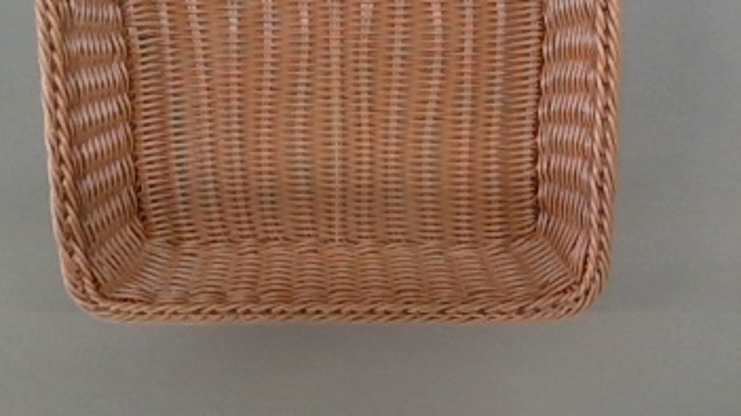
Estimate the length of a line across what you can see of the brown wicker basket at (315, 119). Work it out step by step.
True size ≈ 33.7 cm
Opposite edges: (47, 120), (615, 120)
Size in the image = 615 − 47 = 568 px
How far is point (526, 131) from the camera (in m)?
0.548
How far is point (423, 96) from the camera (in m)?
0.543
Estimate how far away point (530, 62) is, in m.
0.540
